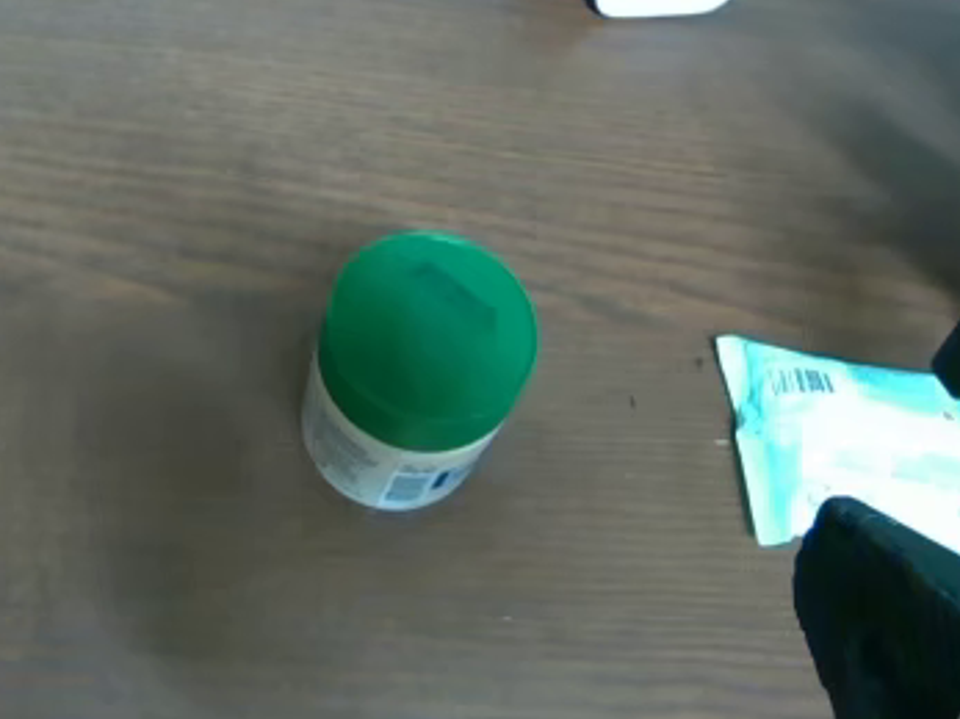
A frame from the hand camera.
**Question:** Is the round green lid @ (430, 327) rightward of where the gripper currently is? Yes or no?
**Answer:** Yes

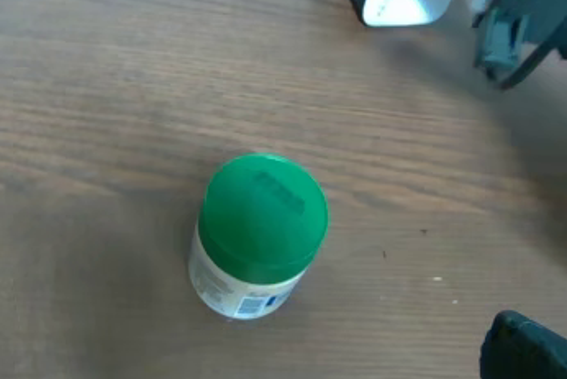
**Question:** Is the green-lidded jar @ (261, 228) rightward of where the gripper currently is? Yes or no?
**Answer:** Yes

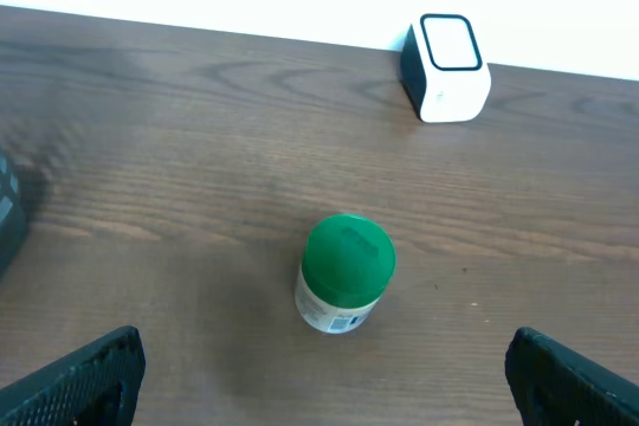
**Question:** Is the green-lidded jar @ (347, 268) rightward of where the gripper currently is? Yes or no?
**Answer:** Yes

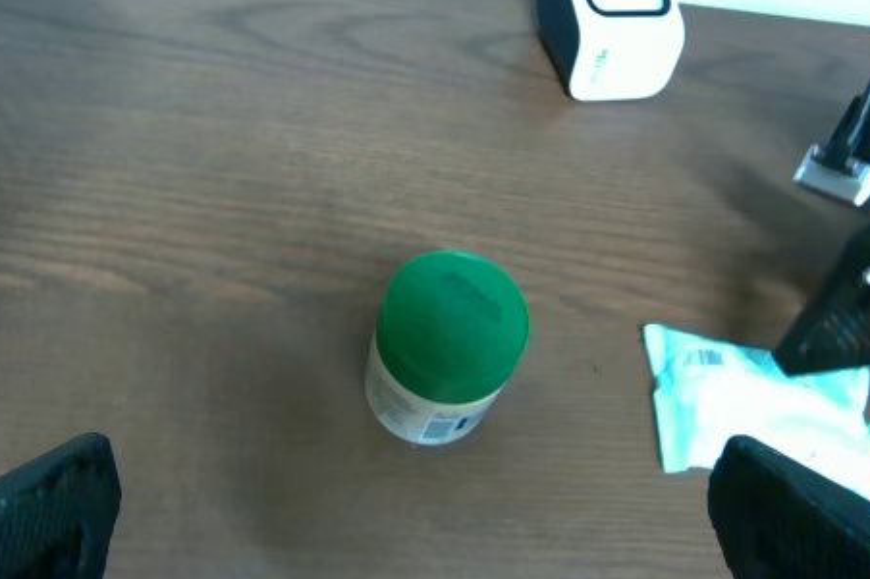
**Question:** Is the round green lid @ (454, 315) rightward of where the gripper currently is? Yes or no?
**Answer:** Yes

